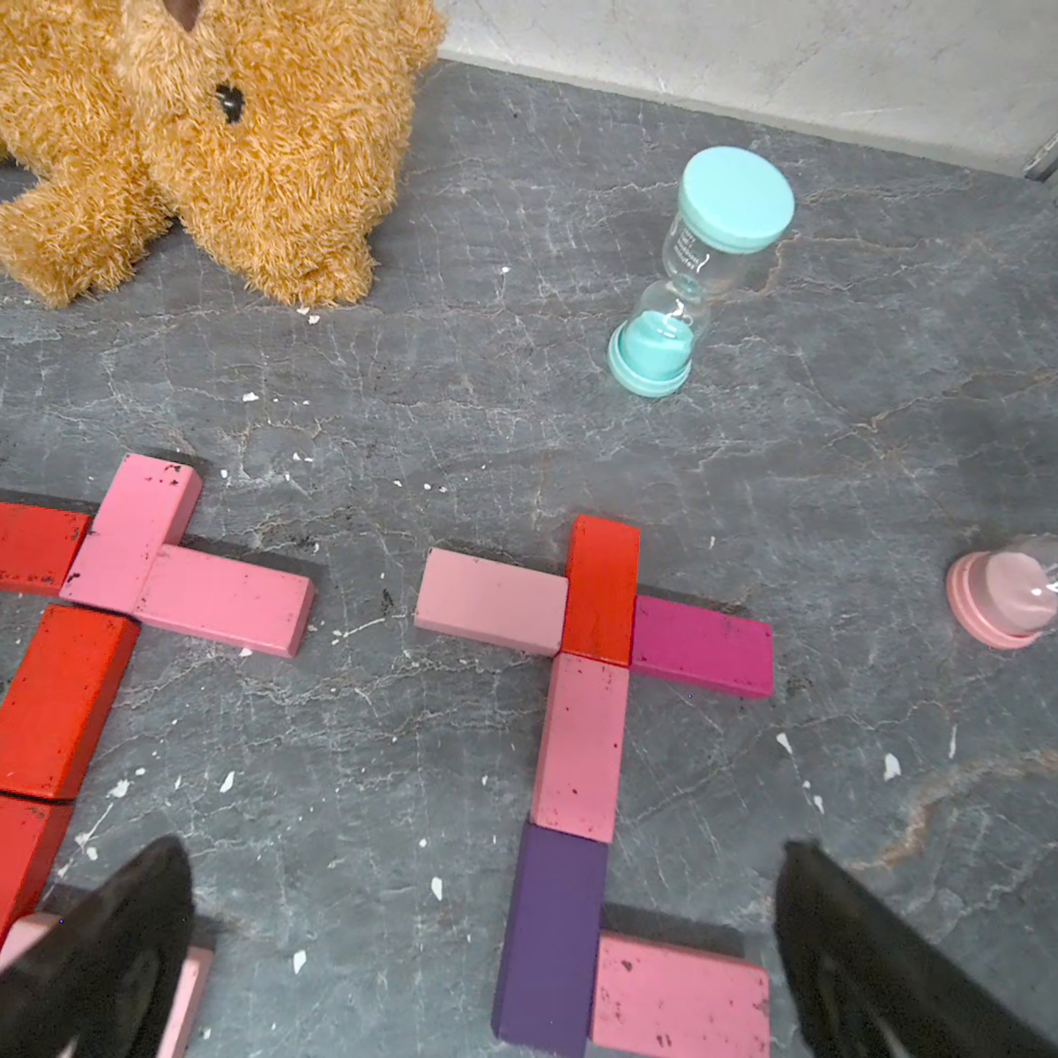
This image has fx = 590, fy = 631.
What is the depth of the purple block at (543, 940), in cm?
20.1
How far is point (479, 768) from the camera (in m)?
0.232
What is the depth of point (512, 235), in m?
0.335
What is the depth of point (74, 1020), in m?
0.068
